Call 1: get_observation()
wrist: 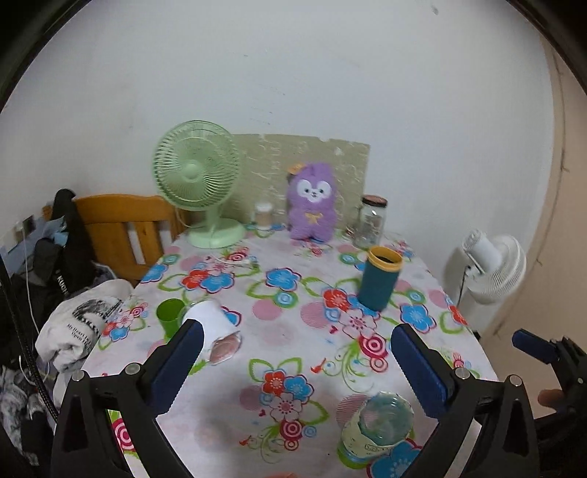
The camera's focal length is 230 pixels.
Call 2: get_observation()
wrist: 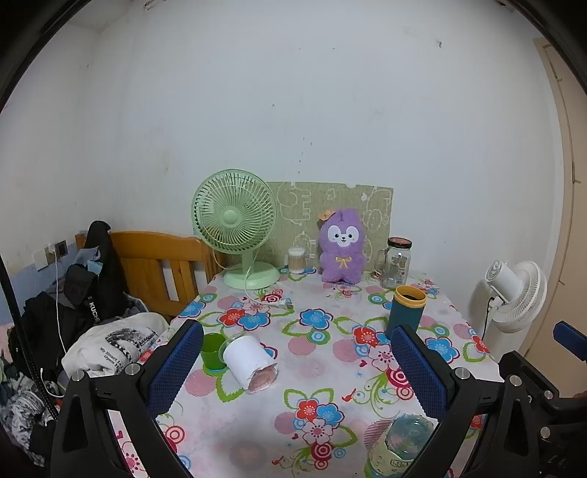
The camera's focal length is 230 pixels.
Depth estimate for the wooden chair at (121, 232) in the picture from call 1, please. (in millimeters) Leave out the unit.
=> 691
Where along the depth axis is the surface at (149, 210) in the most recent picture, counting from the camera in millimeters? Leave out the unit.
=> 759
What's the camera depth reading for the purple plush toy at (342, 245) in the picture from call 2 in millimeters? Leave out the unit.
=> 640
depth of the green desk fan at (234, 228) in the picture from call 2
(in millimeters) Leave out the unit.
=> 527
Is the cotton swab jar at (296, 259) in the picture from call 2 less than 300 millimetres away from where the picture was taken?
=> No
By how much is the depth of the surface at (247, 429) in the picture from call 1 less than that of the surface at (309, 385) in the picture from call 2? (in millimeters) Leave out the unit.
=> 110
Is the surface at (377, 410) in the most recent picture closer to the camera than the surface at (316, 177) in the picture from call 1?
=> Yes
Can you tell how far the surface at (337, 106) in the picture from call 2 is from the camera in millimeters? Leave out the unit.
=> 590
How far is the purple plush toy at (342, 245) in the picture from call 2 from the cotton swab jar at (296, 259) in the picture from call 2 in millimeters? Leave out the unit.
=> 155
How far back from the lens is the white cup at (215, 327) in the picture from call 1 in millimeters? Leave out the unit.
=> 273
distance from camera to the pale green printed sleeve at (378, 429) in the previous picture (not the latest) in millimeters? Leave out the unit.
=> 157
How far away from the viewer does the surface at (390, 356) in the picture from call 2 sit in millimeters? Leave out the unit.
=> 369
